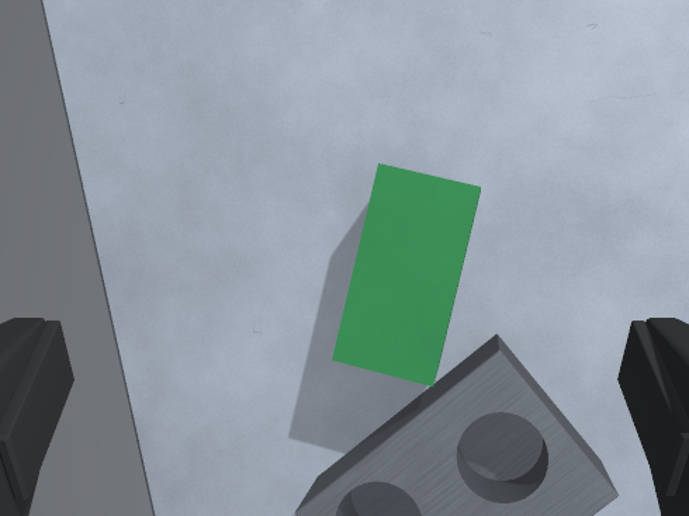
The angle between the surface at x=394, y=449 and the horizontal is 0 degrees.
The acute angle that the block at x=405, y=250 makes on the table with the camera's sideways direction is 77 degrees.
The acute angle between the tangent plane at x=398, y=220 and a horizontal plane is 0 degrees.
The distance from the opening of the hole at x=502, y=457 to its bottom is 2.7 cm.
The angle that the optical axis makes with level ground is 80 degrees.
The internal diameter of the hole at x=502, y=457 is 3.3 cm.
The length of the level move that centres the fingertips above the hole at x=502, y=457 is 7.2 cm.
